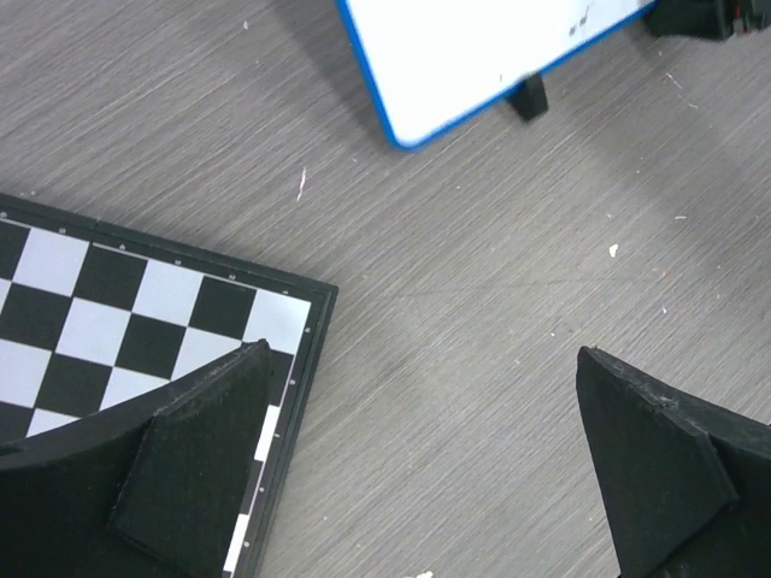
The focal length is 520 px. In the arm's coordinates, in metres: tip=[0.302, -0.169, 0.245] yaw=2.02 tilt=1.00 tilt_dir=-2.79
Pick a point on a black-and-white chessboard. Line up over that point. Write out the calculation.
Black-and-white chessboard: at (78, 310)
Going straight down, the gripper lands at: (379, 355)
Error right in the picture ≈ -0.190 m
Error up in the picture ≈ 0.028 m
Picture right, in the arm's axes = (cos(yaw), sin(yaw)) = (cos(2.02), sin(2.02)) = (-0.434, 0.901)
Picture up, in the arm's axes = (-sin(yaw), cos(yaw)) = (-0.901, -0.434)
Move = error right × picture right + error up × picture up = -0.190 × (-0.434, 0.901) + 0.028 × (-0.901, -0.434) = (0.057, -0.183) m
New position = tip + move = (0.302, -0.169) + (0.057, -0.183) = (0.359, -0.352) m
Length of the move = √(0.057² + (-0.183)²) = 0.192 m
Lined up to begin with (within 0.02 m)? 0.192 ≥ 0.02, so no
